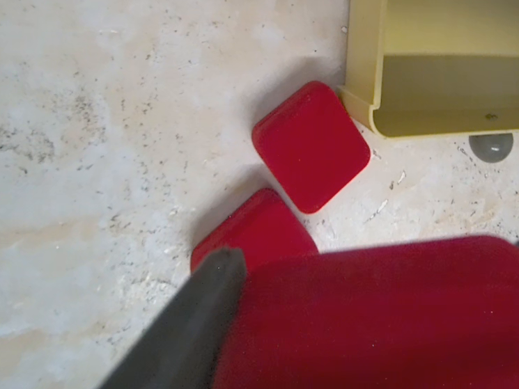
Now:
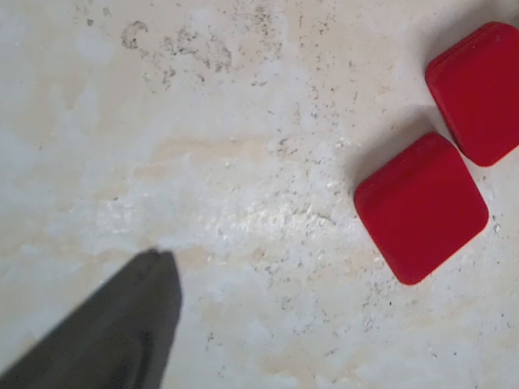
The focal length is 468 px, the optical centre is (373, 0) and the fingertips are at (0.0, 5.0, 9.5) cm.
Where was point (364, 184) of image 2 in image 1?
[200, 245]
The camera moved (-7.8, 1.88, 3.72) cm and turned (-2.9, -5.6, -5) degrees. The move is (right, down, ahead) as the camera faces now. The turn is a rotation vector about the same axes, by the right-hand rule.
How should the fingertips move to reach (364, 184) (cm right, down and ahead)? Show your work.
In image 1: (200, 245)
Lens distortion: small
With the camera's turn undone = (200, 245) rotated by (2.9, 5.6, 5) degrees = (235, 195)
Disparity in x = 235 − 364 = -129 px
Pixels from centre = 235 − 373 = -138 px
Depth = (focal length × move right − pixels from centre × move ahead) ÷ disparity = (468 × (-7.8) − (-138) × 3.72) ÷ (-129) = (-3650.4 − (-513.36)) ÷ (-129) = -3137.04 ÷ (-129) = 24.3 cm
Right of the camera ≈ -0.5 cm
Down from the camera ≈ 8.9 cm
From the fingertips = (right, down, depth) − fingertips = (-0.5, 8.9, 24.3) − (0.0, 5.0, 9.5) = (-0.5, 3.9, 14.8) cm
Between the fingers? no
